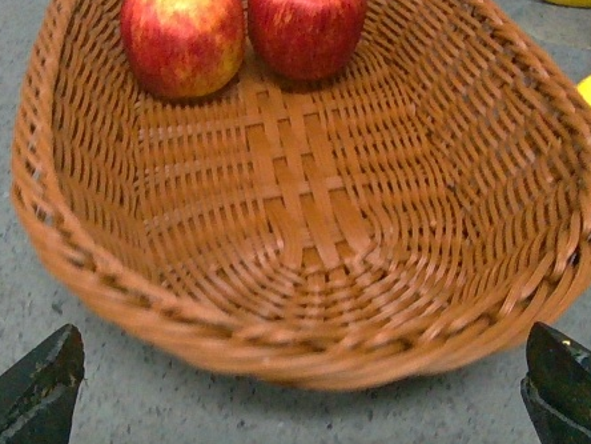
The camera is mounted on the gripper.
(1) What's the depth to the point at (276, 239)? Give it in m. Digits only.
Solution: 0.242
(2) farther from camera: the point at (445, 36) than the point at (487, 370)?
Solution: Yes
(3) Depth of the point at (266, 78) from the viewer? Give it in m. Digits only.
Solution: 0.321
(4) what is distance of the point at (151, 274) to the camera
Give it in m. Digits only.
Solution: 0.214
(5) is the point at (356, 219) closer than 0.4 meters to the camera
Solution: Yes
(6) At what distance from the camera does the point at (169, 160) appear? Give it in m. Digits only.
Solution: 0.270
